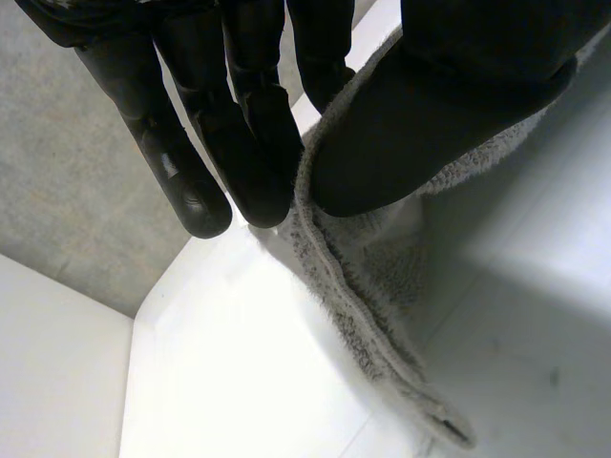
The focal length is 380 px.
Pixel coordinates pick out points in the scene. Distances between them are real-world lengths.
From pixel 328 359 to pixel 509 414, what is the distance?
0.103 metres

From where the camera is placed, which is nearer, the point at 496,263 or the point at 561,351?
the point at 561,351

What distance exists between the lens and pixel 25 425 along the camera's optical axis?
35.9 cm

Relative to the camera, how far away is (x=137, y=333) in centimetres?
57.5

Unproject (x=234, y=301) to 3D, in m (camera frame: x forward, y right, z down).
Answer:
(0.364, -0.070, 0.068)

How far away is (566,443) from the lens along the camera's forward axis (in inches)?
4.62

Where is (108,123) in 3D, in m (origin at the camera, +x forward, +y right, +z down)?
(0.575, -0.306, -0.168)

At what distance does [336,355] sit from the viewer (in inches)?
8.42

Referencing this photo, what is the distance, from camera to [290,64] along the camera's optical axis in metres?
0.649

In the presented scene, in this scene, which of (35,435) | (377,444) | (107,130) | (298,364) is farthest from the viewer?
(107,130)

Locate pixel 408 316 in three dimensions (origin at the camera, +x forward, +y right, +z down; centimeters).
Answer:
(18.3, 5.0, 4.1)

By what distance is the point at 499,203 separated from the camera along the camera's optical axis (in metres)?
0.184

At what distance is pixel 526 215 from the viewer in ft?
0.560

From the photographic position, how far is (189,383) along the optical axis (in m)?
0.341

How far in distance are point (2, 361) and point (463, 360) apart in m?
0.478

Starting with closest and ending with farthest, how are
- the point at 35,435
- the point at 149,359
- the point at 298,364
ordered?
the point at 298,364
the point at 35,435
the point at 149,359

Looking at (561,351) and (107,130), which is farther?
(107,130)

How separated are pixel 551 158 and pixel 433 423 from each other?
133 millimetres

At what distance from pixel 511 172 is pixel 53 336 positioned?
0.550 meters

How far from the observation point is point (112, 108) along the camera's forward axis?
1.872 ft

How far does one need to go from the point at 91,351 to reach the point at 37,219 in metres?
0.232

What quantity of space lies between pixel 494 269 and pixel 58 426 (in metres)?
0.435

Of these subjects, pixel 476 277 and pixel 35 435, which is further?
pixel 35 435
